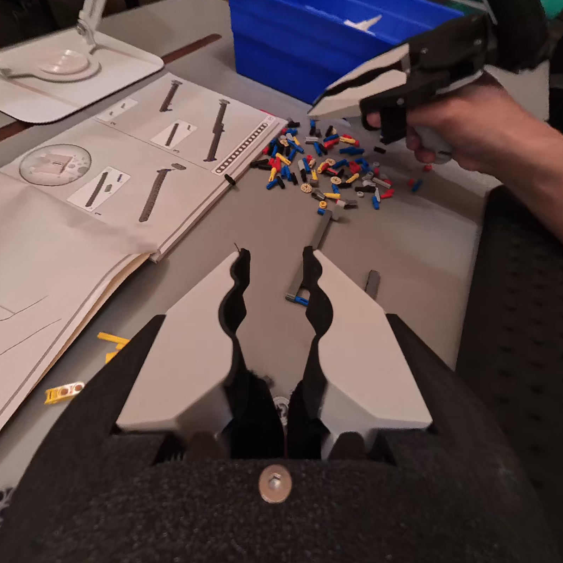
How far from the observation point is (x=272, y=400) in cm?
19.9

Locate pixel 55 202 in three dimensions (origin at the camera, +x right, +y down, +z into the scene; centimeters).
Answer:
(-20.2, -7.0, 25.4)

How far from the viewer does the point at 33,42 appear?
16.04 inches

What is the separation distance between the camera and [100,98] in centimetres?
36.7

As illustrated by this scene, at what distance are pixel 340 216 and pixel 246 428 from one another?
8.94 inches

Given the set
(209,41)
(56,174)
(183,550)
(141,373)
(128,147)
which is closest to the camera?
(183,550)

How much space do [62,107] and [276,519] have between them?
1.521 feet

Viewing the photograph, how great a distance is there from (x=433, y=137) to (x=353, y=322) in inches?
11.38

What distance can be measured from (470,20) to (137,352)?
0.347 m

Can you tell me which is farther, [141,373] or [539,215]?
[539,215]

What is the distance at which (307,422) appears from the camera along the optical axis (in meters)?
0.189

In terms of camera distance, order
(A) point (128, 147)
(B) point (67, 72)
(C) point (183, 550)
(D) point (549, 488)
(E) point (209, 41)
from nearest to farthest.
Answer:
(C) point (183, 550) → (D) point (549, 488) → (A) point (128, 147) → (B) point (67, 72) → (E) point (209, 41)

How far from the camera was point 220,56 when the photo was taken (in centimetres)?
47.5

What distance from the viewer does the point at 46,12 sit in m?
1.090

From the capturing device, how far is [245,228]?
284 millimetres

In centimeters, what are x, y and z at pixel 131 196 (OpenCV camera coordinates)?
(-14.7, -8.3, 28.0)

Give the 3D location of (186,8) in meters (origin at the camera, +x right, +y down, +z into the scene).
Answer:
(-0.185, -0.527, 0.559)

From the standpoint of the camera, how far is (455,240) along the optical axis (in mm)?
314

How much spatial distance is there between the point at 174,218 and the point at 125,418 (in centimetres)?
23.8

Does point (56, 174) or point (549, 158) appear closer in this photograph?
point (549, 158)

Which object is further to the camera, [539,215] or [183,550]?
[539,215]

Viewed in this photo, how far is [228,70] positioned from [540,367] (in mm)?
543

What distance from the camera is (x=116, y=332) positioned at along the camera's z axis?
213 mm
